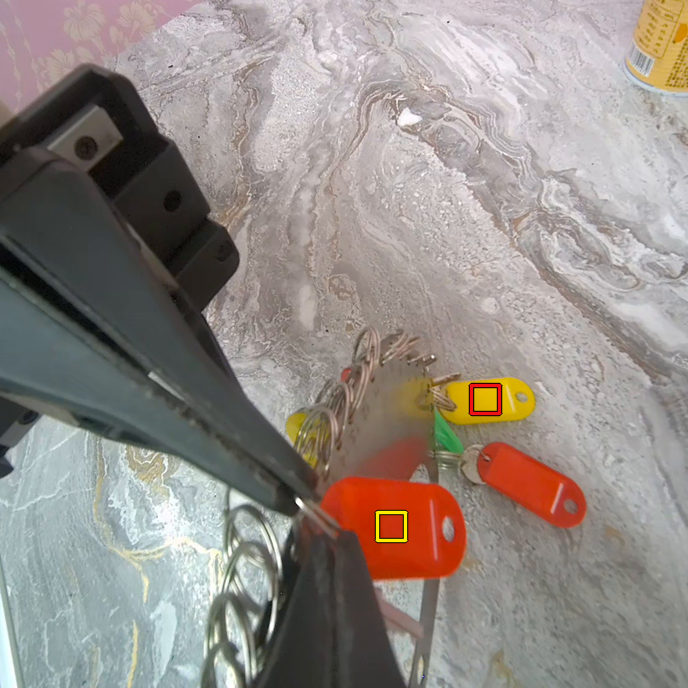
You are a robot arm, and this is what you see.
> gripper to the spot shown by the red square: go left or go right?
Aligning the TCP with the spot shown by the red square requires a shift to the right.
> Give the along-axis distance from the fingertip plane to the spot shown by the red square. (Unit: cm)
The spot shown by the red square lies ahead of the gripper tips, along the gripper axis, by 10.8cm.
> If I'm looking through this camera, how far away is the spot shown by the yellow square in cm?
In camera coordinates, the spot shown by the yellow square has a depth of 10.2cm.
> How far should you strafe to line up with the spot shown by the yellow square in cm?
Seen from the wrist camera, the spot shown by the yellow square is offset from the fingertips by 1.6cm right.
